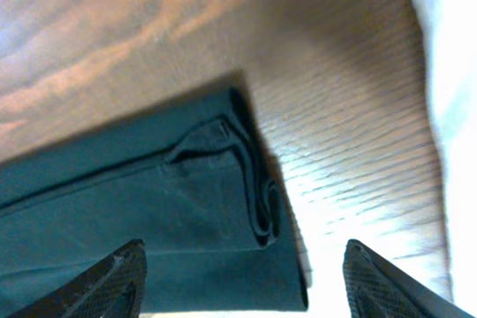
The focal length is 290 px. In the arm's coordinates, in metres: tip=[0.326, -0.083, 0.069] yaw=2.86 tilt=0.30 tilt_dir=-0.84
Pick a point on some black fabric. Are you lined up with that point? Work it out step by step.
Black fabric: pixel (161, 180)
Where the gripper would land: (280, 180)
Error right in the image ≈ -0.074 m
Error up in the image ≈ -0.004 m
Image right, in the arm's axes = (cos(yaw), sin(yaw)) = (cos(2.86), sin(2.86)) = (-0.961, 0.278)
Image up, in the arm's axes = (-sin(yaw), cos(yaw)) = (-0.278, -0.961)
Move = error right · image right + error up · image up = -0.074 · (-0.961, 0.278) + (-0.004) · (-0.278, -0.961) = (0.072, -0.017) m
New position = tip + move = (0.326, -0.083) + (0.072, -0.017) = (0.398, -0.100) m
Distance to move = √(0.072² + (-0.017)²) = 0.074 m
Lined up (within 0.02 m)? 0.074 ≥ 0.02, so no
